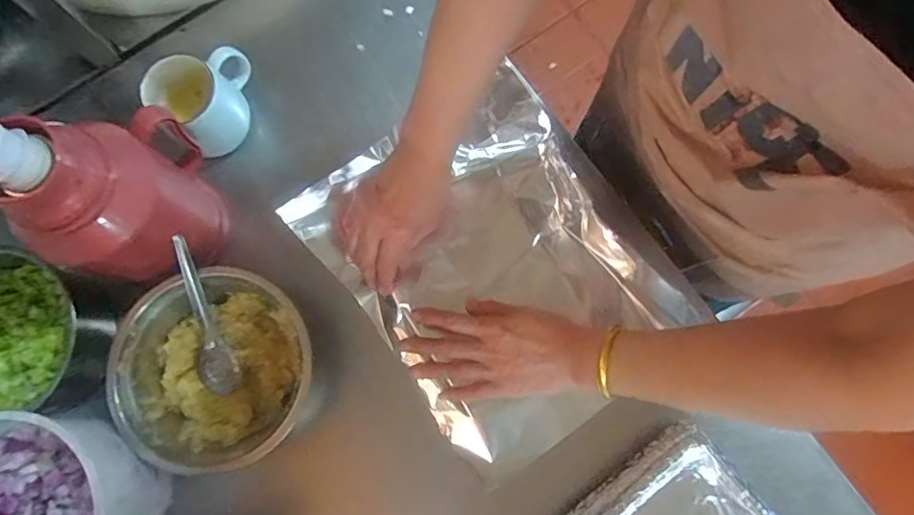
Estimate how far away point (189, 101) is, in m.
0.572
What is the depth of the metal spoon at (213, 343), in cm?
56.6
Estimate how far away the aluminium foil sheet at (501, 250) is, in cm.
58.5
